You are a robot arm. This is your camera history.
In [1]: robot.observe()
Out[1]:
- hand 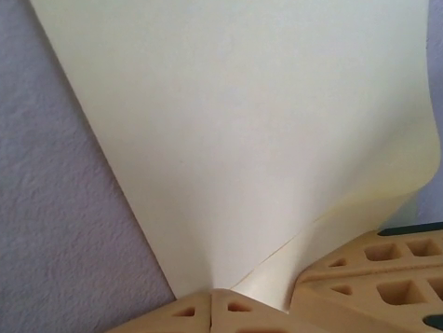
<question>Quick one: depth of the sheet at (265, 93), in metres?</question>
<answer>0.080 meters, roughly.</answer>
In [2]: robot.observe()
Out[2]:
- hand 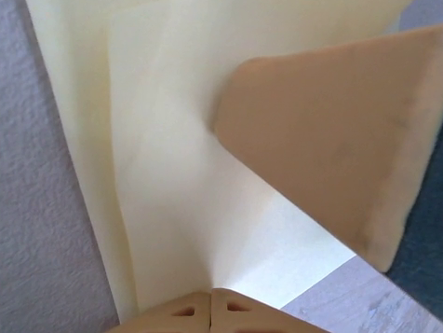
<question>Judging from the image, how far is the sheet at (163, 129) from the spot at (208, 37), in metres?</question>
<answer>Roughly 0.020 meters in a straight line.</answer>
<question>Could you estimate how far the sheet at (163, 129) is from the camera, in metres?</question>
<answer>Maybe 0.072 meters.</answer>
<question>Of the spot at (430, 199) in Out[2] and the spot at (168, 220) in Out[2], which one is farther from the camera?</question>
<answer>Looks like the spot at (168, 220) in Out[2].</answer>
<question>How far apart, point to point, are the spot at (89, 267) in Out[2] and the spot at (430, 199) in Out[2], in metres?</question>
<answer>I'd say 0.062 meters.</answer>
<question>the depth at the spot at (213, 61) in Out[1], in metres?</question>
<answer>The camera is 0.070 meters from the spot at (213, 61) in Out[1].</answer>
